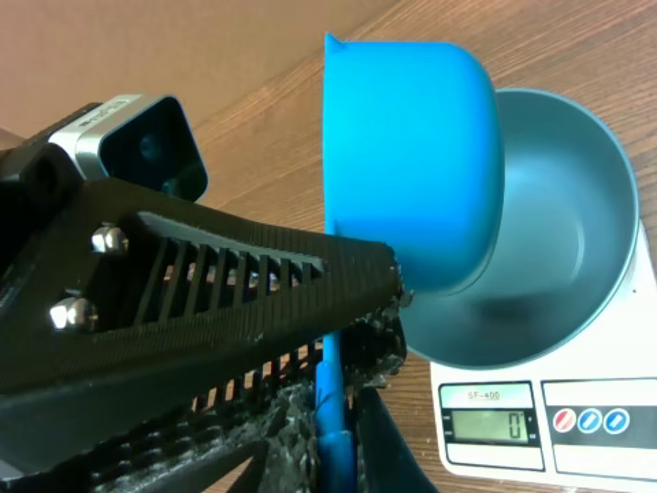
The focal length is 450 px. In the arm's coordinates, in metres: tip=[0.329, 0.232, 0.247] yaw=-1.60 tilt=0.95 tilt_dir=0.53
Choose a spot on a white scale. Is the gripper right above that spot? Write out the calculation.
White scale: pixel (567, 419)
Spot straight below the gripper: (577, 402)
Gap right in the image ≈ -0.008 m
Gap up in the image ≈ -0.010 m
Image right, in the arm's axes = (cos(yaw), sin(yaw)) = (cos(-1.60), sin(-1.60)) = (-0.029, -1.000)
Image up, in the arm's axes = (-sin(yaw), cos(yaw)) = (1.000, -0.029)
Move = gap right * image right + gap up * image up = -0.008 * (-0.029, -1.000) + (-0.010) * (1.000, -0.029) = (-0.010, 0.008) m
Goal = tip + move = (0.329, 0.232) + (-0.010, 0.008) = (0.319, 0.240) m
Length of the move = sqrt((-0.010)^2 + 0.008^2) = 0.013 m
Lined up (within 0.02 m)? 0.013 < 0.02, so yes
